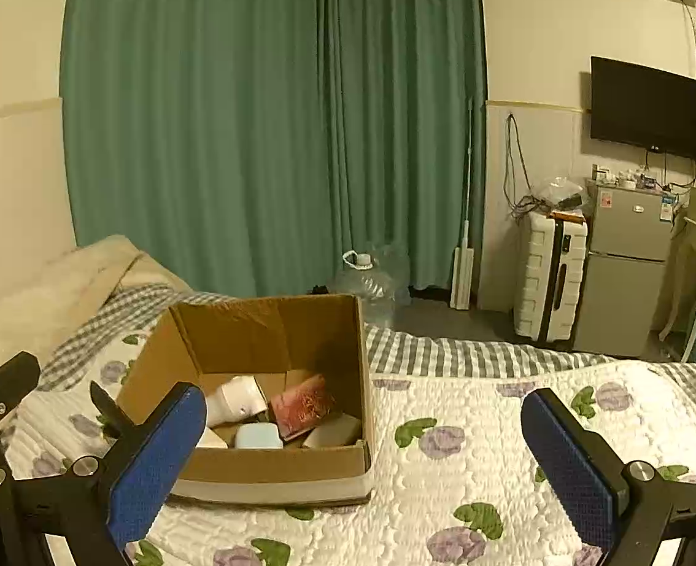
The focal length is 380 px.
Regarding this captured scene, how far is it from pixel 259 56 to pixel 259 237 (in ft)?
2.829

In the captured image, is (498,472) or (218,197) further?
(218,197)

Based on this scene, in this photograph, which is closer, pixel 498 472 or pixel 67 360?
pixel 498 472

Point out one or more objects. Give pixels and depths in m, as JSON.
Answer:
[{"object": "tan block", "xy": [334, 430], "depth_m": 0.353}, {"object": "white bottle", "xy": [237, 400], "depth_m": 0.371}, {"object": "small pale blue case", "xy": [259, 438], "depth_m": 0.349}, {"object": "brown cardboard box", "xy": [267, 337], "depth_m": 0.430}, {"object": "checked blanket", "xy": [488, 355], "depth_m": 0.465}]

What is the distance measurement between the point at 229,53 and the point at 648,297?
215.3 cm

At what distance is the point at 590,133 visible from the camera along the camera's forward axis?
154.4cm

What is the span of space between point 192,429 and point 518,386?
39.0cm

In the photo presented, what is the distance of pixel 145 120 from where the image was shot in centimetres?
108.6

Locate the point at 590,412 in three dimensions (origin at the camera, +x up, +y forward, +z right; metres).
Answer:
(-0.138, 0.322, 0.253)

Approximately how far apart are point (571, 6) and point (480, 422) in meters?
2.141

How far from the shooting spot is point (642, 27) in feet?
3.858

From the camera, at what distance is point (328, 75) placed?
2015mm

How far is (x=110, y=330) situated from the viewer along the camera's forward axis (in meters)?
0.550

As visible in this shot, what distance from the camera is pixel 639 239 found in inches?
50.53

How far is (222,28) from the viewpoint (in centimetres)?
125.8

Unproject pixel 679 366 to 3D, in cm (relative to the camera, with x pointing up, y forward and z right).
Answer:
(-11.8, 35.7, 44.9)

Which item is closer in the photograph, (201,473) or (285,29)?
(201,473)

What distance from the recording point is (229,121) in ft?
4.657
